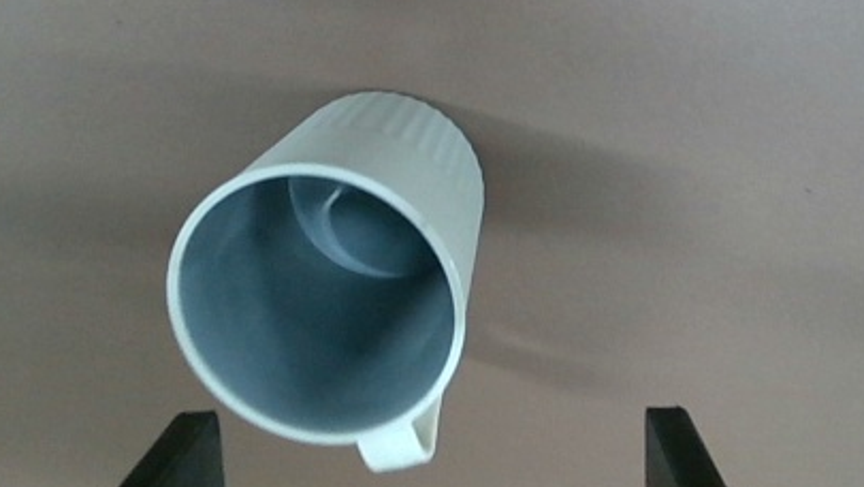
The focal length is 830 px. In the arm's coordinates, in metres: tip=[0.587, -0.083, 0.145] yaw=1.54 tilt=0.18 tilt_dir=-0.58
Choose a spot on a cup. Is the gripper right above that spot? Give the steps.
Cup: pixel (321, 270)
Going straight down, the gripper lands at: (471, 274)
Offset right in the picture ≈ -0.062 m
Offset up in the picture ≈ -0.029 m
Picture right, in the arm's axes = (cos(yaw), sin(yaw)) = (cos(1.54), sin(1.54)) = (0.031, 1.000)
Picture up, in the arm's axes = (-sin(yaw), cos(yaw)) = (-1.000, 0.031)
Move = offset right · picture right + offset up · picture up = -0.062 · (0.031, 1.000) + (-0.029) · (-1.000, 0.031) = (0.027, -0.063) m
Goal = tip + move = (0.587, -0.083) + (0.027, -0.063) = (0.614, -0.146) m
Distance to move = √(0.027² + (-0.063)²) = 0.069 m
Lined up (within 0.02 m)? 0.069 ≥ 0.02, so no
